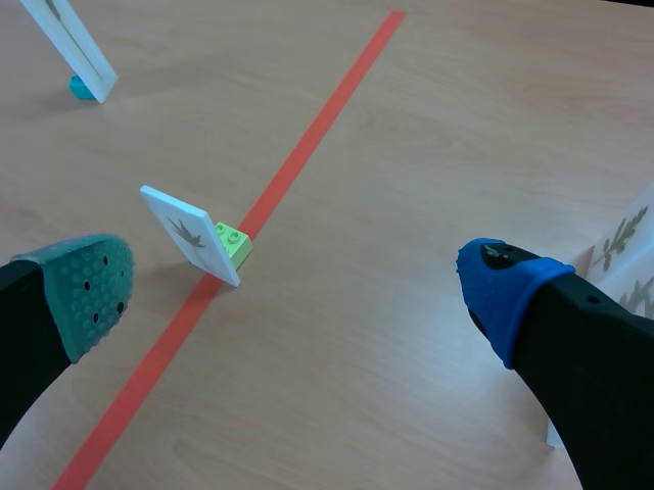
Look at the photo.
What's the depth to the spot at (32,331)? Depth: 8.3 cm.
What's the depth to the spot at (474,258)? Depth: 10.4 cm.
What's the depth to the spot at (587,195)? Depth: 34.9 cm.
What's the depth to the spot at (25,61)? Depth: 52.4 cm.
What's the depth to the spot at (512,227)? Depth: 34.0 cm.
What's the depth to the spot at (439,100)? Depth: 42.4 cm.
